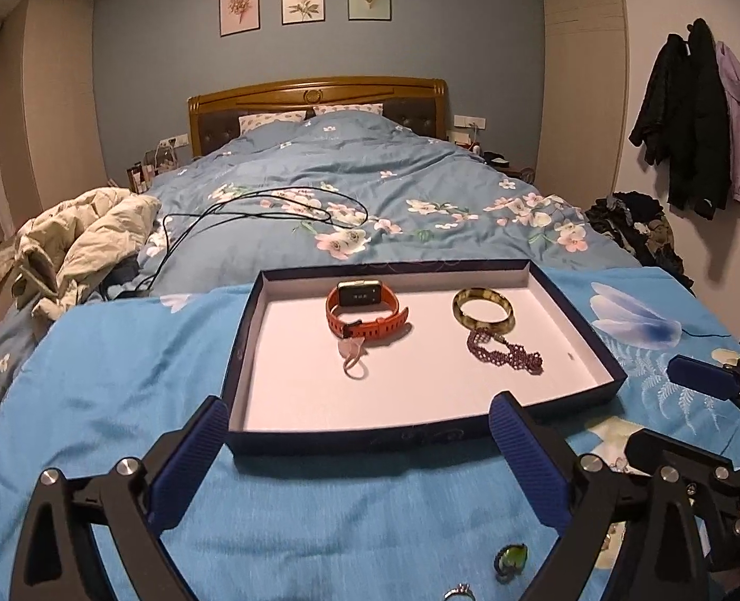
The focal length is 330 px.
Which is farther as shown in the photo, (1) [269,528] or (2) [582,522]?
(1) [269,528]

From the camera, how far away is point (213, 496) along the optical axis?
0.156 m

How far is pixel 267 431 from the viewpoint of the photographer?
167 millimetres

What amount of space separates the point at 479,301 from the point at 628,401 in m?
0.185

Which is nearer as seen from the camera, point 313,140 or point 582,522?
point 582,522

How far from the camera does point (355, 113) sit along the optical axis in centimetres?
176.4

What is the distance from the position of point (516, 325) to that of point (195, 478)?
0.969 ft

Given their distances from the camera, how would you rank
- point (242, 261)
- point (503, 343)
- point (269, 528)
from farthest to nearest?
point (242, 261) → point (503, 343) → point (269, 528)

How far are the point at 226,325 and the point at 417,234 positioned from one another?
0.526m

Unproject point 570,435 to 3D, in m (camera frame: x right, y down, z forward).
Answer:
(0.149, 0.099, 0.191)

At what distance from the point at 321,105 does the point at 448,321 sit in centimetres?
209.1

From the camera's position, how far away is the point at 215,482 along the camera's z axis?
16.4cm

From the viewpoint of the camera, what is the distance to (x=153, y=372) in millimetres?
231

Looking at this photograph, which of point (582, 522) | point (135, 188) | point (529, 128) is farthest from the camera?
point (529, 128)

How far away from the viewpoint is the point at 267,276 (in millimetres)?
318

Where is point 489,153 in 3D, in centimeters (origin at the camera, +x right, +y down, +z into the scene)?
(92.8, -113.8, 221.5)

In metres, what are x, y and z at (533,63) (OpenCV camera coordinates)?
(1.300, -1.853, 1.794)

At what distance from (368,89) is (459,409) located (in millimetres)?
2233

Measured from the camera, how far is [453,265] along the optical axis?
0.335 m

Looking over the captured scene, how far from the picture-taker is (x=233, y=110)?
1.808 metres

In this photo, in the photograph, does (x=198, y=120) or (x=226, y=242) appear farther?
(x=198, y=120)

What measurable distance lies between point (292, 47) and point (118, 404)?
2.375m

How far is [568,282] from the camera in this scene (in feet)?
1.164
